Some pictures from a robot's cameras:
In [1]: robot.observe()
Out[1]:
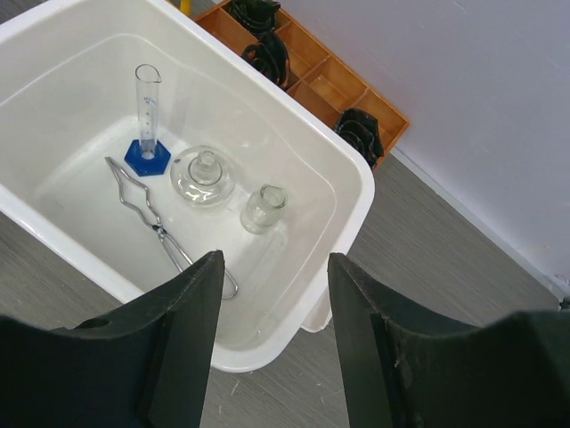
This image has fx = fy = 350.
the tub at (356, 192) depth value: 33.4 centimeters.
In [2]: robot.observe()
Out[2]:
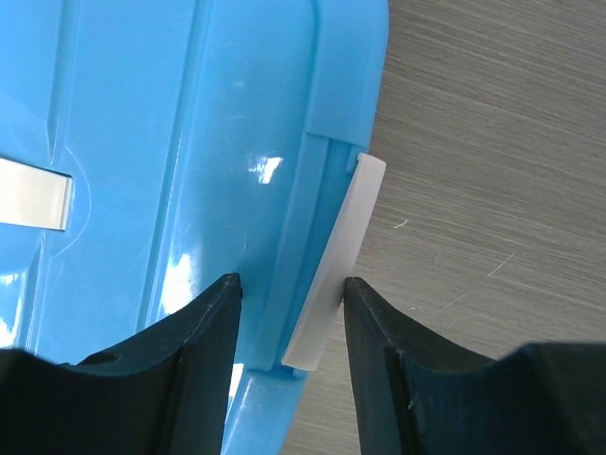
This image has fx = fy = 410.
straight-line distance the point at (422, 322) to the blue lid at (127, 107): 29.0 centimeters.
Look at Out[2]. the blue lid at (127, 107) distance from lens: 13.7 centimeters.
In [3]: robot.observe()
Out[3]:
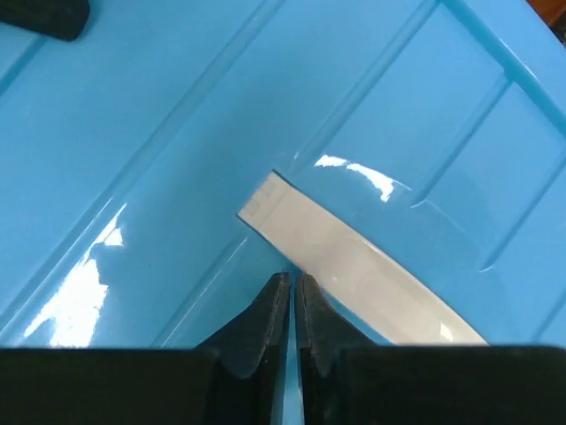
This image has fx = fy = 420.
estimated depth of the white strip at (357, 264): 14.5 centimeters.
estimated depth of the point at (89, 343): 13.5 centimeters.
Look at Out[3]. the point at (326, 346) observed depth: 8.0 centimeters.
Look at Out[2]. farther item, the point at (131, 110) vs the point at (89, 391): The point at (131, 110).
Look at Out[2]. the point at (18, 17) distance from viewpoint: 12.8 centimeters.
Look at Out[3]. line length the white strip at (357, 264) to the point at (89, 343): 9.2 centimeters.
